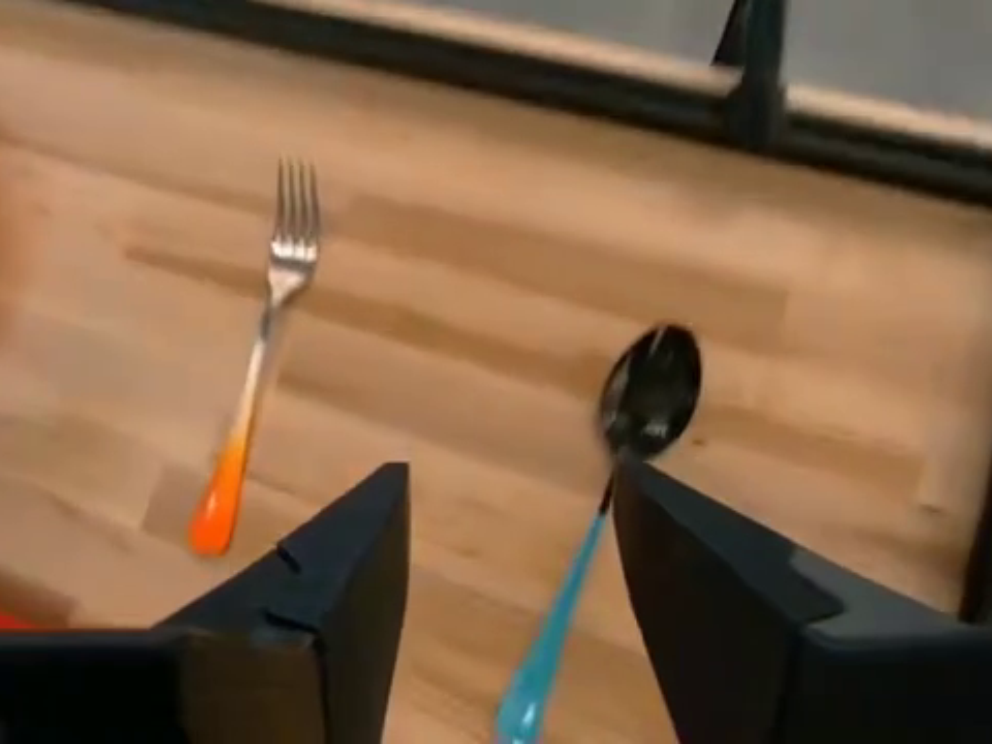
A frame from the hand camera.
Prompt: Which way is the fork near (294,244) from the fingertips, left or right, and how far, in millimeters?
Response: My estimate is 97 millimeters to the left.

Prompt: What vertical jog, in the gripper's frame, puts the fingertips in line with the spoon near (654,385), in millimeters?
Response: Go 60 millimeters down.

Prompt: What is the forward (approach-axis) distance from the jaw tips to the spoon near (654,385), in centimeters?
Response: 20.0 centimeters along the approach axis.

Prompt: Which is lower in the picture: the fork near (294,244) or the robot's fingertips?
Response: The robot's fingertips are lower in the picture.

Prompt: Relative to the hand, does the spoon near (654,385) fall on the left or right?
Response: From what I can see, right.

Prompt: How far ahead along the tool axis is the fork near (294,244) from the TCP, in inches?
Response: Approx. 10.5 inches.

